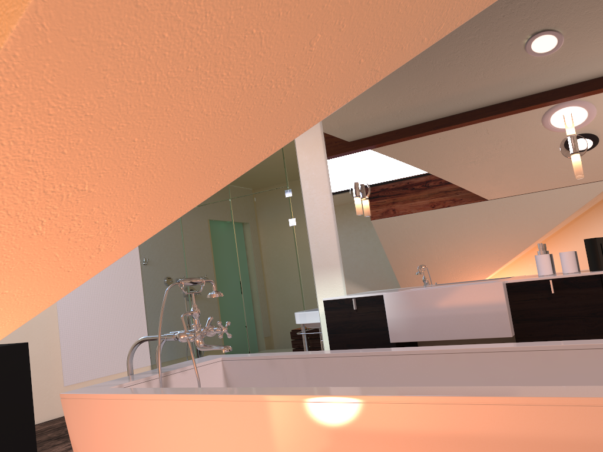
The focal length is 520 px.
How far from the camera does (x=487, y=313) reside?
2553mm

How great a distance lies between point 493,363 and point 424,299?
3.10 ft

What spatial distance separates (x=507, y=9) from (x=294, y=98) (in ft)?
9.00

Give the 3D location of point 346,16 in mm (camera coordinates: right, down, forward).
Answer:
(62, -316, 716)

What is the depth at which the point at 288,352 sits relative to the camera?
227 cm

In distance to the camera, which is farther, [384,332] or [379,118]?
[379,118]

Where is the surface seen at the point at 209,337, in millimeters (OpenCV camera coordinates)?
(-947, 932, 5361)

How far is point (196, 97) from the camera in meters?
0.68

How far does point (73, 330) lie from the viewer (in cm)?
501

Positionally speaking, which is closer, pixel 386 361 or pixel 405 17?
pixel 405 17

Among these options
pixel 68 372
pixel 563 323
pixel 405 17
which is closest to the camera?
pixel 405 17

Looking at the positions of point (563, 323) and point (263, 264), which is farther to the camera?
point (263, 264)

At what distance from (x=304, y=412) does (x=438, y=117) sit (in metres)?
2.32

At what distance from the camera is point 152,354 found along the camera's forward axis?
5762 mm

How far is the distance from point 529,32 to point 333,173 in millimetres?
1403

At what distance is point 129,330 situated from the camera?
5598mm

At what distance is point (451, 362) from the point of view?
1846 millimetres

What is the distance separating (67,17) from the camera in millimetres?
494

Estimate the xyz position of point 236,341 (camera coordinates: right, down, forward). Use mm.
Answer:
(-647, 937, 5188)

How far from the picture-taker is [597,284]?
2.39 meters

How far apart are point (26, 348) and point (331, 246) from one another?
213cm

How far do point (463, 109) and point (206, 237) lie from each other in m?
3.09

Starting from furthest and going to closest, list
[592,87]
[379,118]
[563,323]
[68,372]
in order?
[68,372] → [379,118] → [592,87] → [563,323]
